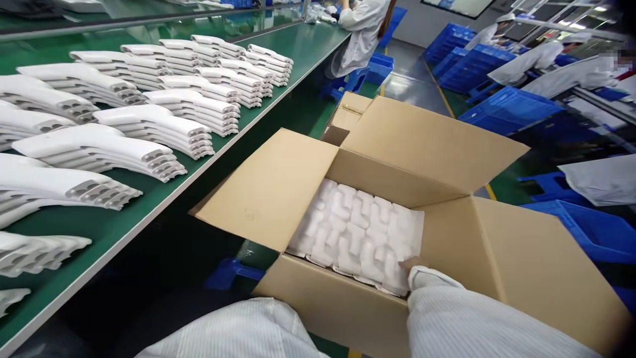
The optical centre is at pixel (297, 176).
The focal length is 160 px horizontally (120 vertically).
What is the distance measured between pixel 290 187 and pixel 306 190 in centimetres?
4.2

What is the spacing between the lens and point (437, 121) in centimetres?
44.2

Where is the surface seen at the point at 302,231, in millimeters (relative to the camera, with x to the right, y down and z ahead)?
(20, 279, 590)

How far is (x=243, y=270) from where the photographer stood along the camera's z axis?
70.9cm

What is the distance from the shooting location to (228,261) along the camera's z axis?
81.1 cm

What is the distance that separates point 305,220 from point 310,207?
2.68 inches

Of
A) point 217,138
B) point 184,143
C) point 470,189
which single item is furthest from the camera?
point 470,189

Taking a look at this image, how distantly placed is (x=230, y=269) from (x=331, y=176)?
28.94 inches

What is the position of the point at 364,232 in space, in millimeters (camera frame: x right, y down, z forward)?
(282, 305, 642)

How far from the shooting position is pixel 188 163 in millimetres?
276

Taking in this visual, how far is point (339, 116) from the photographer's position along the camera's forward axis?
2.072 ft

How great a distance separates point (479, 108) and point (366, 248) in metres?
3.326

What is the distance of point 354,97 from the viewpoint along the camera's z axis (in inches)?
29.25

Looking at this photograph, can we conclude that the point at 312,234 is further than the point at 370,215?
No

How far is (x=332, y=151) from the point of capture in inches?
19.54

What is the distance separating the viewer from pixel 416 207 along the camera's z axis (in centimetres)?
71.9

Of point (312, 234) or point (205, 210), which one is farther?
point (312, 234)

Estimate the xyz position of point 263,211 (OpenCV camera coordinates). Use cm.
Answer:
(-7.5, 10.5, 35.0)

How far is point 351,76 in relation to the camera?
5.336 feet

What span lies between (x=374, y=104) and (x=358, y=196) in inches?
19.57

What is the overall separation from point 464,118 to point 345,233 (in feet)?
10.520

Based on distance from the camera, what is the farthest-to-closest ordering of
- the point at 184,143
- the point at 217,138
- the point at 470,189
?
the point at 470,189 → the point at 217,138 → the point at 184,143

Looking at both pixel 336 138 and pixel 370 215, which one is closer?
pixel 336 138
